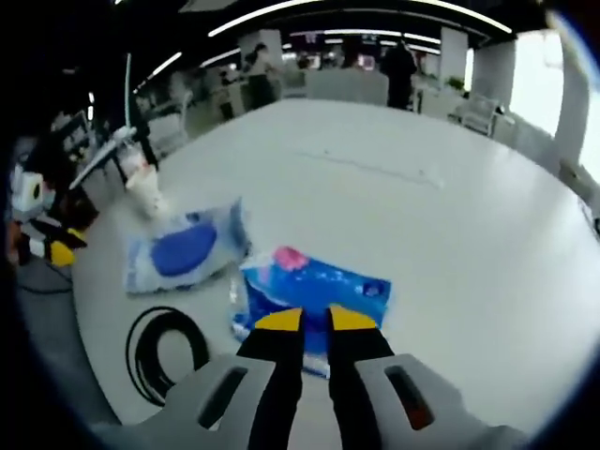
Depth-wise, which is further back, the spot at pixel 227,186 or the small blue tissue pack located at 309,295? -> The farther one is the spot at pixel 227,186.
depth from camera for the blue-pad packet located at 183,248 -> Its depth is about 8.6 inches.
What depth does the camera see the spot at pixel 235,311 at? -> The spot at pixel 235,311 sits about 6.7 inches away.
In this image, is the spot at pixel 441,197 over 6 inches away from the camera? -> yes
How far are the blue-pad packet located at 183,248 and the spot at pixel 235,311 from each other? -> It comes to 4.5 inches.
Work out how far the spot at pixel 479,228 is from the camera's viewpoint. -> Roughly 8.6 inches from the viewpoint.
